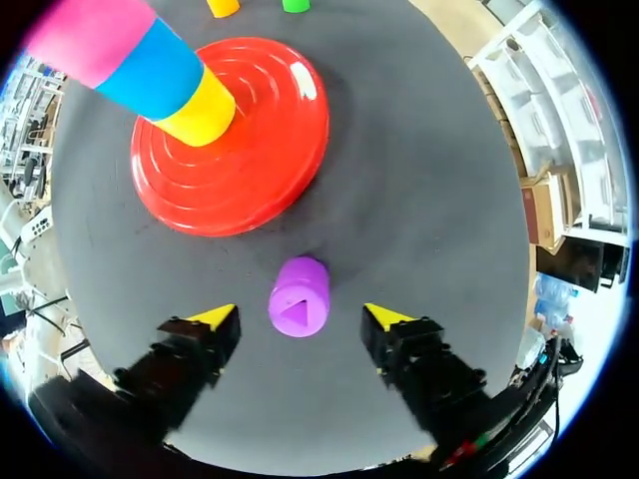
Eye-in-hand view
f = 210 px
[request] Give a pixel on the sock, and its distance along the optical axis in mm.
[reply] not in this picture
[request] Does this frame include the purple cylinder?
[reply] yes
